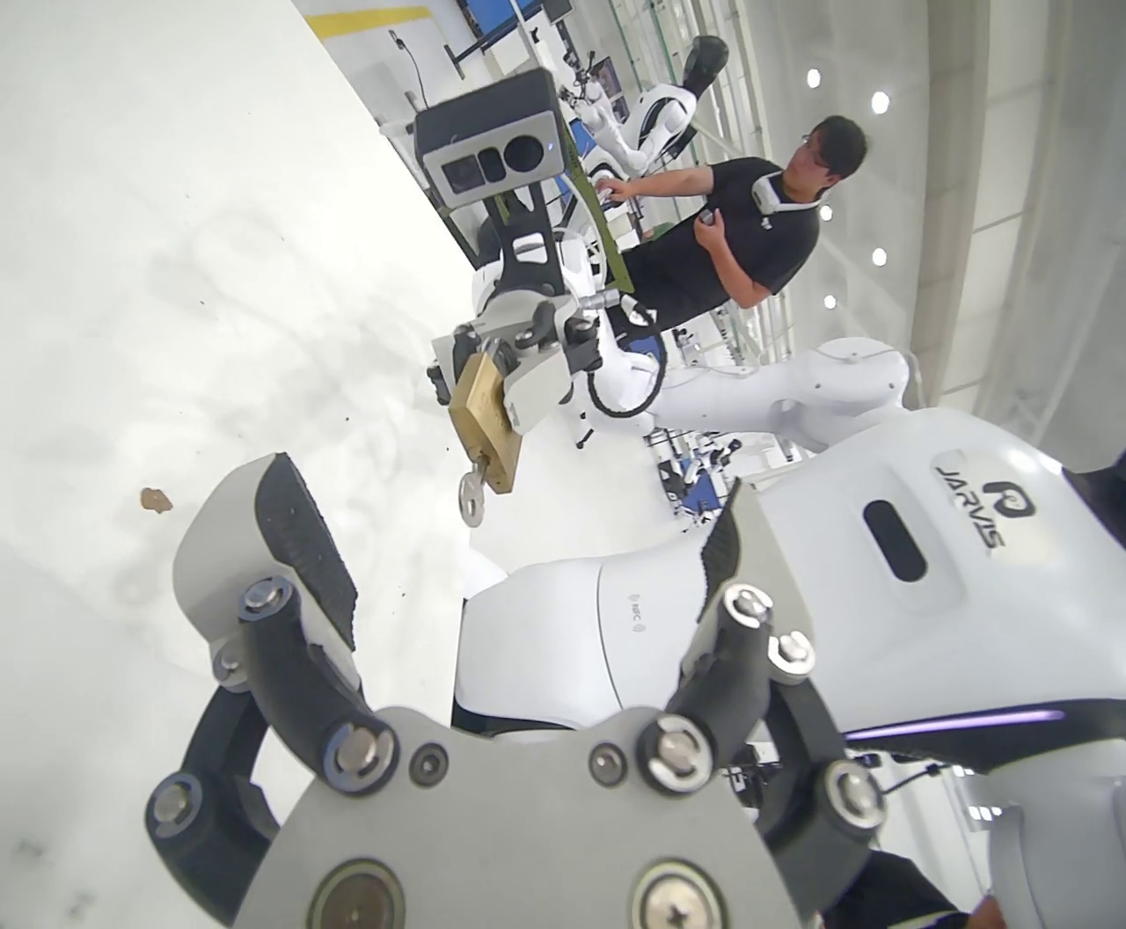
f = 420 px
- Quick question, how long is the brass padlock? A rough figure will do. Spell it out.
- Five centimetres
- Which is further off, the brass padlock or the small brown crumb?
- The small brown crumb
